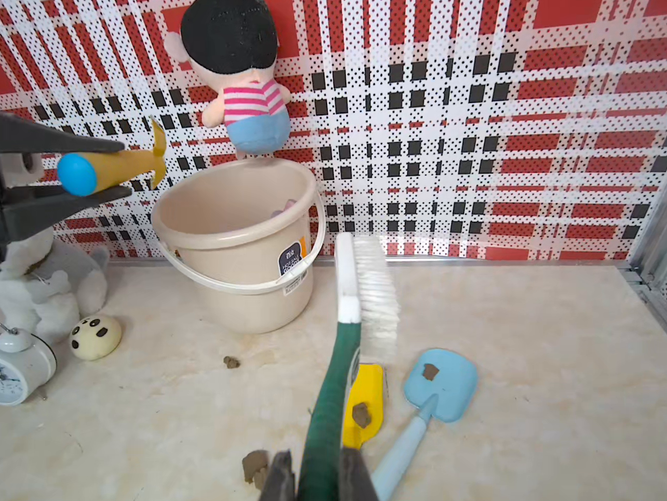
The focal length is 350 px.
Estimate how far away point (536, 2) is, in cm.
41.3
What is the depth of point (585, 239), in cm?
56.9
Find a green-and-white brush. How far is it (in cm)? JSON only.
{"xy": [367, 297], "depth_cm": 15.9}
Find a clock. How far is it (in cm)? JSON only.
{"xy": [14, 362], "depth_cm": 43.6}
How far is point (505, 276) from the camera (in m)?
0.556
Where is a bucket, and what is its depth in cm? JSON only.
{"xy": [246, 291], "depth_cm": 42.2}
